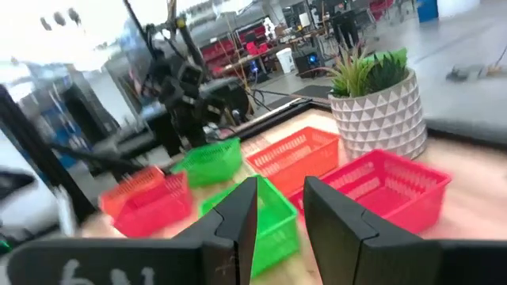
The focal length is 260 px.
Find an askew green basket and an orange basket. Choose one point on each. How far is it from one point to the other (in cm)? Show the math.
Askew green basket: pixel (211, 162), depth ≈ 59.7 cm
Orange basket: pixel (113, 200), depth ≈ 62.7 cm
Difference across the image ≈ 26.5 cm
Depth difference = 62.7 - 59.7 = 3.0 cm
Total distance = sqrt(difference across the image^2 + depth difference^2) = sqrt(26.5^2 + 3.0^2) = 26.7 cm
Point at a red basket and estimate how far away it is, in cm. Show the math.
Pixel: (159, 206)
Opposite edges: (116, 227), (188, 191)
Size in the image = sqrt((188 - 116)^2 + (227 - 191)^2) = 80 px
Actual size ≈ 15.4 cm
Distance from the camera = focal length * actual size / size in the image = 260 * 15.4 / 80 = 50.0 cm
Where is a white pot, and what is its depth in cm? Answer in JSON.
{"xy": [381, 123], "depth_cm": 38.5}
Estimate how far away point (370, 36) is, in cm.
402.9
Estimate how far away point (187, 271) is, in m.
0.036
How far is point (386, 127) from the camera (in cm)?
38.6
